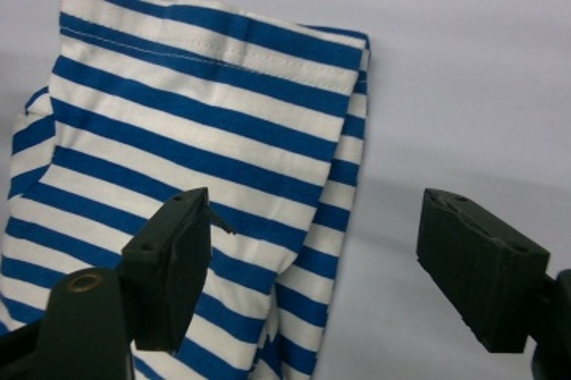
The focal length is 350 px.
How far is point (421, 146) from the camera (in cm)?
13.9
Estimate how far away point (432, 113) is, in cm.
13.9
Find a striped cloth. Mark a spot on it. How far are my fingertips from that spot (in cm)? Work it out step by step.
Where the fingertips would meet: pixel (312, 209), depth ≈ 11.2 cm
Striped cloth: pixel (202, 95), depth ≈ 13.9 cm
Ahead = object depth - fingertip depth = 13.9 - 11.2 = 2.7 cm
Right of the fingertips ≈ -4.2 cm
Down from the fingertips ≈ -4.4 cm
Straight-line distance = √(ahead² + right² + down²) = √(2.7² + (-4.2)² + (-4.4)²) = 6.7 cm
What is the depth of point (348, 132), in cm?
13.9
